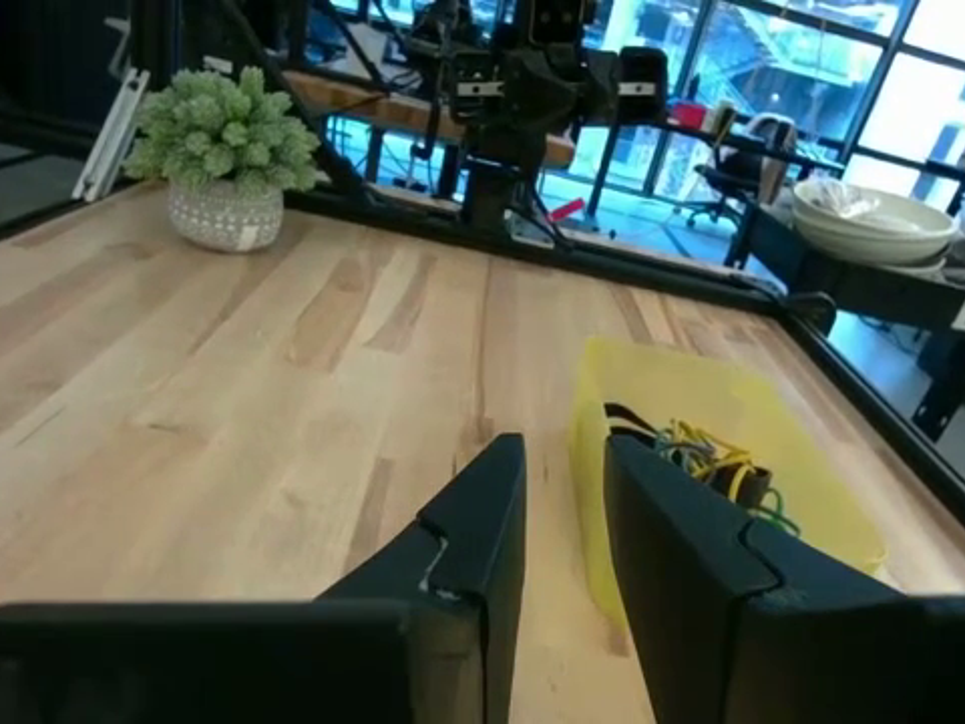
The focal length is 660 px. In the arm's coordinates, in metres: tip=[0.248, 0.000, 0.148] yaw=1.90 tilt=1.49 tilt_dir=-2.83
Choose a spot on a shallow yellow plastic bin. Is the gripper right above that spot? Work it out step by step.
Shallow yellow plastic bin: pixel (674, 385)
Spot straight below the gripper: below the picture
Gap right in the picture: about 0.119 m
Gap up in the picture: about 0.296 m
Picture right, in the arm's axes = (cos(yaw), sin(yaw)) = (cos(1.90), sin(1.90)) = (-0.323, 0.946)
Picture up, in the arm's axes = (-sin(yaw), cos(yaw)) = (-0.946, -0.323)
Move = gap right * picture right + gap up * picture up = 0.119 * (-0.323, 0.946) + 0.296 * (-0.946, -0.323) = (-0.318, 0.017) m
Goal = tip + move = (0.248, 0.000) + (-0.318, 0.017) = (-0.070, 0.017) m
Distance to move = sqrt((-0.318)^2 + 0.017^2) = 0.318 m
Lined up (within 0.02 m)? 0.318 >= 0.02, so no
